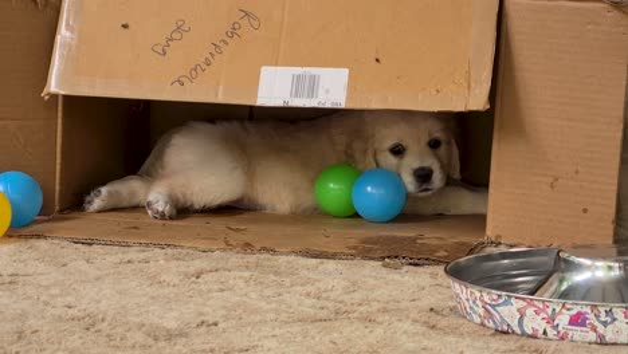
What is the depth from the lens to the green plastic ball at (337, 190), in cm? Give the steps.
Edge pixels: (338, 164), (338, 217)
Physical size across the line of sight ≈ 14.3 cm
Size in the image = 217 - 164 = 53 px
Focal length ≈ 950 px
Distance from the camera = focal length · physical size / size in the image = 950 · 14.3 / 53 = 256.3 cm
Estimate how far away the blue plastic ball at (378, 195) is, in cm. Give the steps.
Edge pixels: (351, 194), (406, 194)
Physical size across the line of sight ≈ 14.3 cm
Size in the image = 406 - 351 = 55 px
Distance from the camera = focal length · physical size / size in the image = 950 · 14.3 / 55 = 247.0 cm
